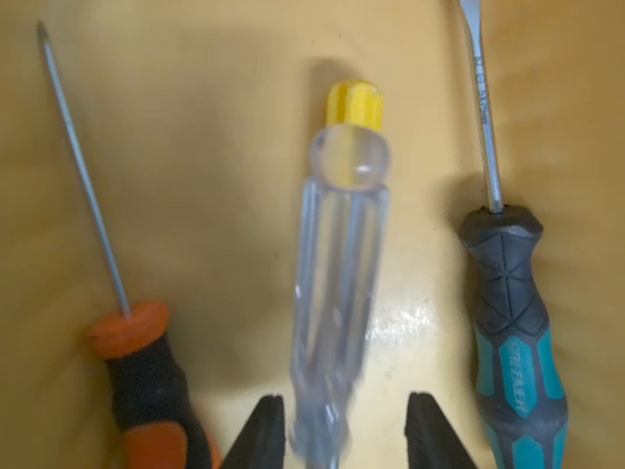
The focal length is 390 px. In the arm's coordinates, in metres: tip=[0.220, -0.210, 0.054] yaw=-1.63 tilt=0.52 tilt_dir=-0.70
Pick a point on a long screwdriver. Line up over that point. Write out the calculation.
Long screwdriver: at (522, 399)
Going straight down, the gripper lands at: (339, 401)
Offset right in the image ~ 0.066 m
Offset up in the image ~ -0.017 m
Image right, in the arm's axes = (cos(yaw), sin(yaw)) = (cos(-1.63), sin(-1.63)) = (-0.059, -0.998)
Image up, in the arm's axes = (-sin(yaw), cos(yaw)) = (0.998, -0.059)
Move = offset right * image right + offset up * image up = 0.066 * (-0.059, -0.998) + (-0.017) * (0.998, -0.059) = (-0.021, -0.065) m
New position = tip + move = (0.220, -0.210) + (-0.021, -0.065) = (0.199, -0.275) m
Distance to move = sqrt((-0.021)**2 + (-0.065)**2) = 0.068 m
Already lined up (within 0.02 m)? 0.068 >= 0.02, so no
